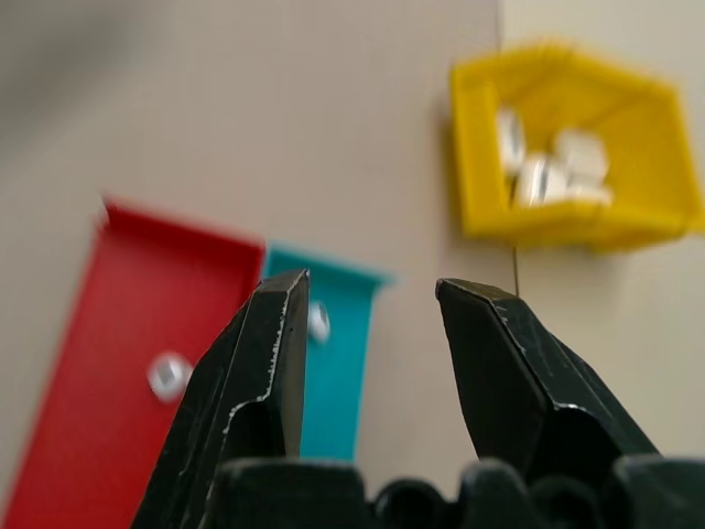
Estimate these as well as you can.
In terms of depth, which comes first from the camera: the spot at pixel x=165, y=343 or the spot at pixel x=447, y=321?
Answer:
the spot at pixel x=447, y=321
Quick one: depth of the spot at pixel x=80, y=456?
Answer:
0.173 metres
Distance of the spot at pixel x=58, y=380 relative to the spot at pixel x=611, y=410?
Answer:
0.196 metres
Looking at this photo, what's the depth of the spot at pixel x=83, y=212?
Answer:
0.197 metres
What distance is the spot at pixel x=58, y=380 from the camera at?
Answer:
0.176 metres
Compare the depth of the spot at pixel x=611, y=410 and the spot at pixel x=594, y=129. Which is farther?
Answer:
the spot at pixel x=594, y=129
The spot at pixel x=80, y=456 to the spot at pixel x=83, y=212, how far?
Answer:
0.105 metres
